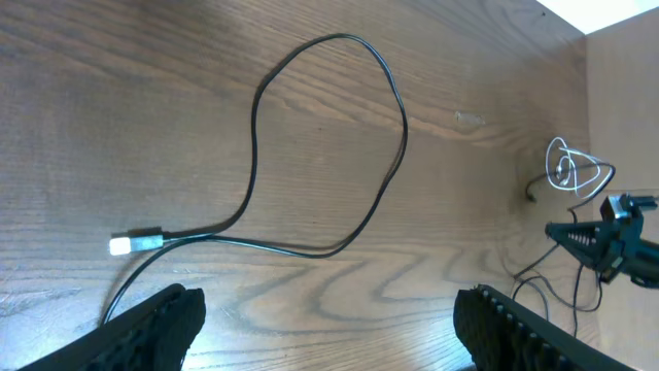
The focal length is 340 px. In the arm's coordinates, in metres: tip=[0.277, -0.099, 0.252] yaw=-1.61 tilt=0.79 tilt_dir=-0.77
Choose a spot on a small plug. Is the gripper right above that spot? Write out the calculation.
Small plug: at (142, 240)
Where the gripper would land: (173, 244)
Error right in the image ≈ -0.026 m
Error up in the image ≈ 0.004 m
Image right, in the arm's axes = (cos(yaw), sin(yaw)) = (cos(-1.61), sin(-1.61)) = (-0.039, -0.999)
Image up, in the arm's axes = (-sin(yaw), cos(yaw)) = (0.999, -0.039)
Move = error right × image right + error up × image up = -0.026 × (-0.039, -0.999) + 0.004 × (0.999, -0.039) = (0.005, 0.026) m
Goal = tip + move = (0.277, -0.099) + (0.005, 0.026) = (0.282, -0.073) m
Length of the move = √(0.005² + 0.026²) = 0.026 m
Lined up (within 0.02 m)? 0.026 ≥ 0.02, so no
